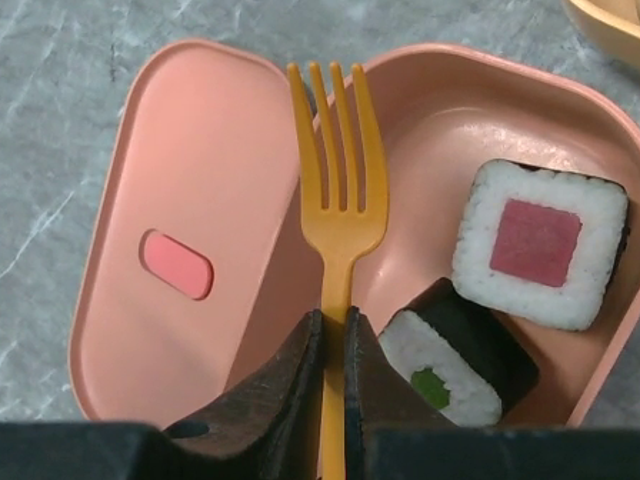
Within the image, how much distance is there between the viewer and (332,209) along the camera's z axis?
0.461 feet

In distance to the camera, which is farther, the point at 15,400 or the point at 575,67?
the point at 15,400

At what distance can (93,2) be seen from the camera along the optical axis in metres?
0.286

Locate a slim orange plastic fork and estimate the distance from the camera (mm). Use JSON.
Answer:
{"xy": [337, 160], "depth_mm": 138}

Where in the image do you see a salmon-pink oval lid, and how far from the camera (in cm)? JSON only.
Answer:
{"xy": [180, 260], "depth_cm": 24.7}

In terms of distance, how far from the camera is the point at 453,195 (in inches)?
7.30

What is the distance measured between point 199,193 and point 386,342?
4.71 inches

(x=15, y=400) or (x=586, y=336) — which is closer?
(x=586, y=336)

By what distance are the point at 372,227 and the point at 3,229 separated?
0.893 ft

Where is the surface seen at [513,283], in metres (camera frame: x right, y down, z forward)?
(0.053, 0.012, 0.152)

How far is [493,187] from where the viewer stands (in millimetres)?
155

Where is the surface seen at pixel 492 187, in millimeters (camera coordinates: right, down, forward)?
(48, -15, 156)

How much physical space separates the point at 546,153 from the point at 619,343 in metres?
0.068

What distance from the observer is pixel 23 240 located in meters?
0.321

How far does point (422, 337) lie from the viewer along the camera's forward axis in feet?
0.504

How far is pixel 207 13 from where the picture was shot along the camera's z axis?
0.812 feet

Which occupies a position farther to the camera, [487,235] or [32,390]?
[32,390]

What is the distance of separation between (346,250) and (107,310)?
6.82 inches

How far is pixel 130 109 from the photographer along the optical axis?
0.257 meters
